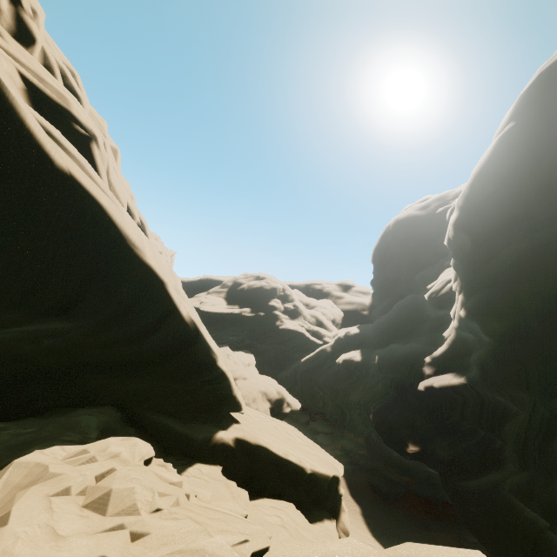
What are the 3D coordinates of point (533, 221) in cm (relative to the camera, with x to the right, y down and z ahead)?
(1800, -402, 1962)

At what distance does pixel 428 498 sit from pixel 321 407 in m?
23.3

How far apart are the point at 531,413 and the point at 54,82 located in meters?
28.4

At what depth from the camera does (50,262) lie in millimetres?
6086

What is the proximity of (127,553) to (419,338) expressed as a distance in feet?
143

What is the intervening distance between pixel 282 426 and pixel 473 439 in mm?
18938

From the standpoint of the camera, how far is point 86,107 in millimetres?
11180

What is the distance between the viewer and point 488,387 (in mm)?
21141

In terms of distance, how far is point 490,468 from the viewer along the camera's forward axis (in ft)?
68.5

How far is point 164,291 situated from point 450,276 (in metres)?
39.7

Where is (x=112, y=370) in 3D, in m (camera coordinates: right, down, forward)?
(-5.01, 2.78, 8.42)

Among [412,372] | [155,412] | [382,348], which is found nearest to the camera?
[155,412]

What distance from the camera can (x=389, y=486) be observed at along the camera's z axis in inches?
1177

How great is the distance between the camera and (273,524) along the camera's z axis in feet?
24.9

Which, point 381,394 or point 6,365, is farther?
point 381,394

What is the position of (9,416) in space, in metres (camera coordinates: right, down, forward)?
(-8.54, 4.37, 8.83)

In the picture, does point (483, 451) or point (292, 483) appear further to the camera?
point (483, 451)

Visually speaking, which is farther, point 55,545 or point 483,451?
point 483,451

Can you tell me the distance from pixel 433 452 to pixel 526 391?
33.7 ft

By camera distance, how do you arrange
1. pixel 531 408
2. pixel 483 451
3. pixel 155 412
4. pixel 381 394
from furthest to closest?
pixel 381 394
pixel 483 451
pixel 531 408
pixel 155 412

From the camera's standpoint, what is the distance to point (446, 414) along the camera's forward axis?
88.6 ft

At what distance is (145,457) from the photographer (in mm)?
4863

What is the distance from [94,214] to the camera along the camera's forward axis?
21.5 feet
